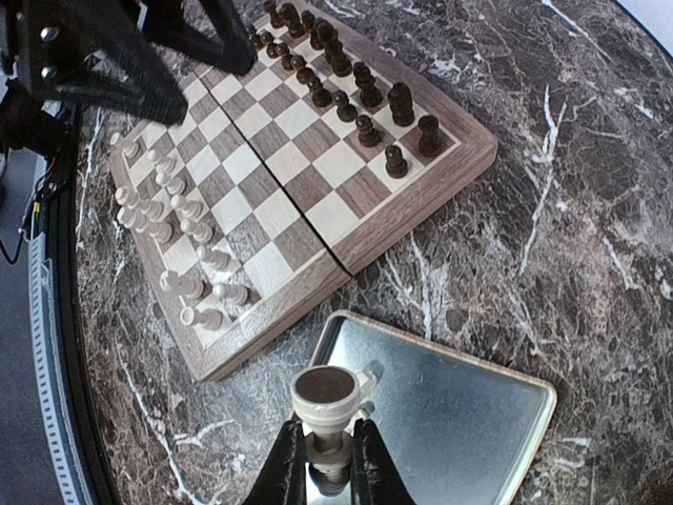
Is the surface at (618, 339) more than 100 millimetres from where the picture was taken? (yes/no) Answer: Yes
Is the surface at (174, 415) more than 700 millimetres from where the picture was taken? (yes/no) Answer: No
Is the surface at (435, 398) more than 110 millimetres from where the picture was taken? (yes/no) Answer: Yes
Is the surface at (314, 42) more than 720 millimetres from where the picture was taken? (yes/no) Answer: No
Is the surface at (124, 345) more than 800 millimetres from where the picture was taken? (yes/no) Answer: No
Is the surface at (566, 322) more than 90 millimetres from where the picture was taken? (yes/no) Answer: Yes
